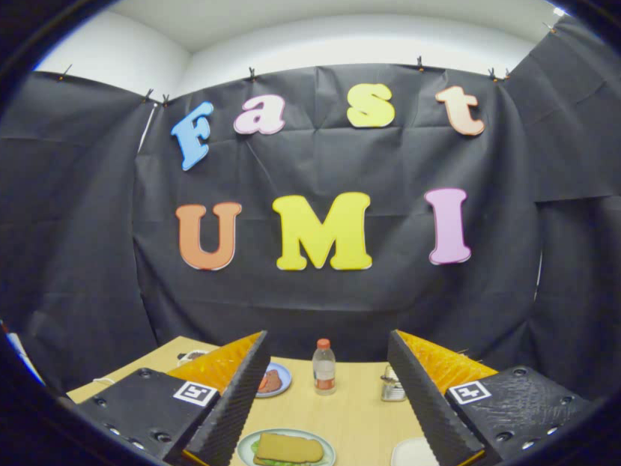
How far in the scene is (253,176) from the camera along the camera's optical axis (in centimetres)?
92.6

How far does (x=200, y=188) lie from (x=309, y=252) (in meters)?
0.574

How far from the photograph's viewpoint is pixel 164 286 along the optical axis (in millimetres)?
923

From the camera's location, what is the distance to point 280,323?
0.896 meters

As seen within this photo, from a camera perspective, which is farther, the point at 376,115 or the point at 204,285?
the point at 204,285

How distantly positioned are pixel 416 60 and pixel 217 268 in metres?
1.438

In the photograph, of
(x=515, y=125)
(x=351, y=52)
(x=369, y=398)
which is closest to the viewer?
(x=369, y=398)

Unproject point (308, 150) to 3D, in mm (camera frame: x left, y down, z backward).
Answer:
(13, -362, -883)

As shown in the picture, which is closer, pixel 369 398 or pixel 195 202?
pixel 369 398

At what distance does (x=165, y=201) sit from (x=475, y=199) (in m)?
1.299

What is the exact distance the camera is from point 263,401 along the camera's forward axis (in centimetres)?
50.9

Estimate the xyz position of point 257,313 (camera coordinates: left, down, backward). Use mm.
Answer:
(219, 370, -909)

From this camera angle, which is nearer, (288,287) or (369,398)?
(369,398)

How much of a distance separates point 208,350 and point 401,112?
1.342 meters

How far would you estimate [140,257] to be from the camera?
0.933 meters

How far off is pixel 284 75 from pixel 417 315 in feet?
4.374

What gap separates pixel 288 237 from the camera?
2.959 feet

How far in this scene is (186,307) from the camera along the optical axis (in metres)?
0.922

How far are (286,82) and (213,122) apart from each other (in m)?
0.401

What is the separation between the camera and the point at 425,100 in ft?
2.576

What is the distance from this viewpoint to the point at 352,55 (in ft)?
2.775

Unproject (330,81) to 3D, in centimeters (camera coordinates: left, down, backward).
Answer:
(-7.0, -76.6, -85.8)

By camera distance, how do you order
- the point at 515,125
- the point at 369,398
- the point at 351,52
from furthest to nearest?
the point at 351,52
the point at 515,125
the point at 369,398
